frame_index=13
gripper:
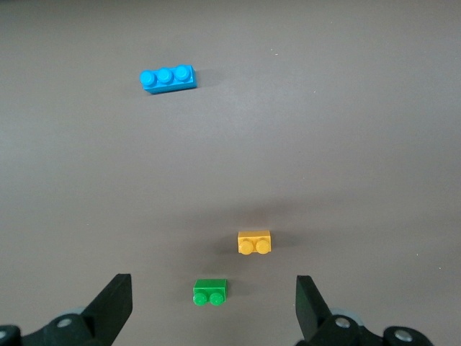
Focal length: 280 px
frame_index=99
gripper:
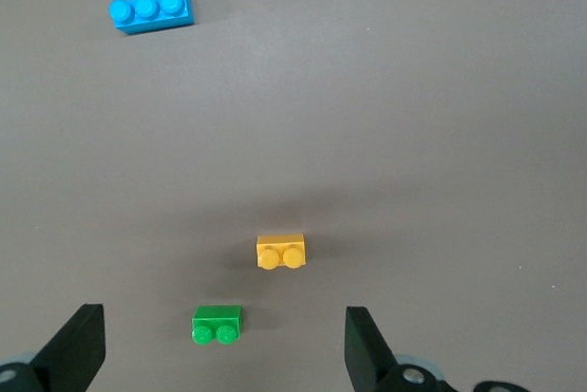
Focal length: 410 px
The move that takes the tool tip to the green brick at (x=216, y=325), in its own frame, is 0.037m to the left, 0.188m down and 0.361m forward.
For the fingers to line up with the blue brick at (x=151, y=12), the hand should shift 0.111m to the left.
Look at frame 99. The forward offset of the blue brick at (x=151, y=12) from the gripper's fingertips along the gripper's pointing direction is 0.342m.
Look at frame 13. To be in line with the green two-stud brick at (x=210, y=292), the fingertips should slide 0.033m to the left.
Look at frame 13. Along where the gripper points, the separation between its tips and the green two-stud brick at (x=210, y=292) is 0.358m.
